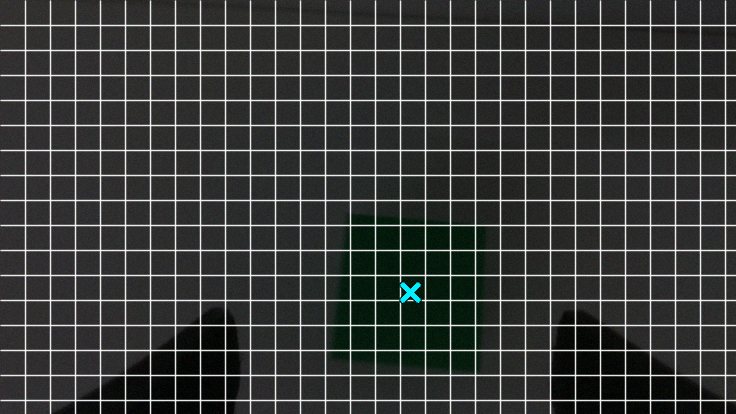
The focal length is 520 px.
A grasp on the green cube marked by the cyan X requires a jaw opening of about 5.0cm.
